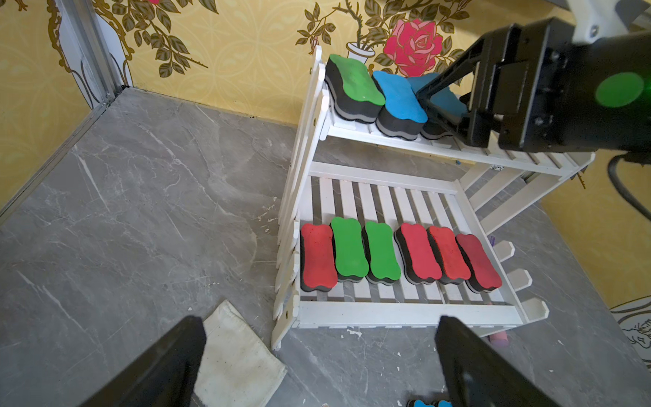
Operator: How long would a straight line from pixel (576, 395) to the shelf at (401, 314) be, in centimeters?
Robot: 41.3 cm
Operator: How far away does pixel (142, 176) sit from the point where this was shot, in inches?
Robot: 17.0 in
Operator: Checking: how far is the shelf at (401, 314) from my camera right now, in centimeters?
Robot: 27.5 cm
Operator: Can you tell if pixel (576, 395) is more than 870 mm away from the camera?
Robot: nope
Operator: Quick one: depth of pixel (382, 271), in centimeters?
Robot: 28.8 cm
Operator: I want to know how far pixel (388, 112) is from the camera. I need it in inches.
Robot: 7.7 in
